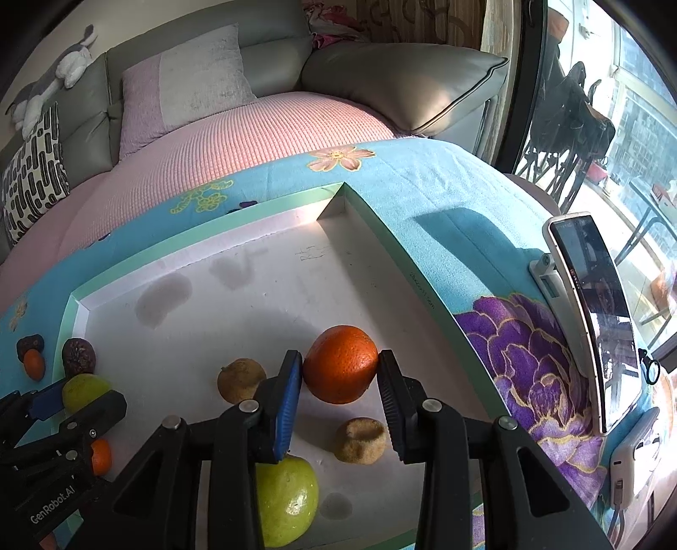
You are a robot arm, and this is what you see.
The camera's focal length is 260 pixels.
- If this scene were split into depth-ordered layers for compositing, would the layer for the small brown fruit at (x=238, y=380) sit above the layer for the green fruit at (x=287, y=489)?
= no
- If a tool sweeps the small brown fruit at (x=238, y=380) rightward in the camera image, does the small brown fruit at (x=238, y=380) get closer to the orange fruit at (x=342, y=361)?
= yes
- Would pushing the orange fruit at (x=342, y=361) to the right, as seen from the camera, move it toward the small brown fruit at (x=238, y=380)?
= no
